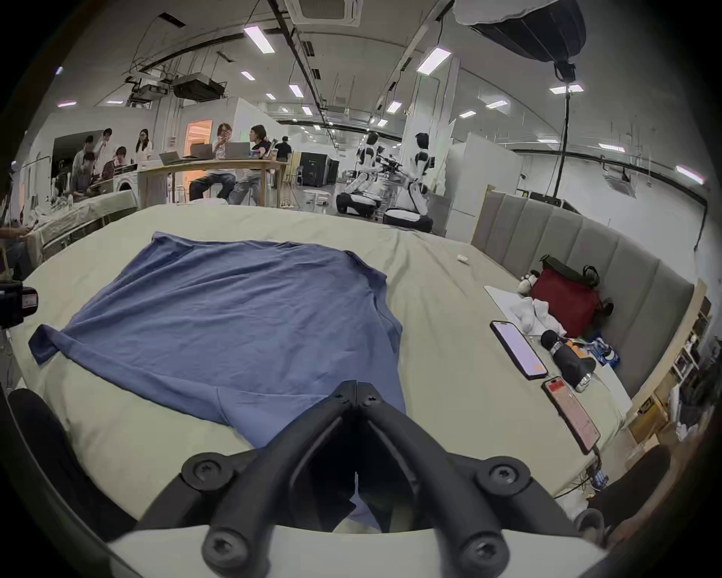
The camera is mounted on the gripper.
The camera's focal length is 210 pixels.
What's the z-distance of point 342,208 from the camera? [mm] Maybe 3522mm.
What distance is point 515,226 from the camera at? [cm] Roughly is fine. Looks like 78cm.
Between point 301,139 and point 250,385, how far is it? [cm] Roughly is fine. Estimated: 934cm.
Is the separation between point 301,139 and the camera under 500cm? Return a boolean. false
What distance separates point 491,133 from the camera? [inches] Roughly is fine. The camera is 243in from point 491,133.
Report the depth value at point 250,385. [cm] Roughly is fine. Around 19cm.
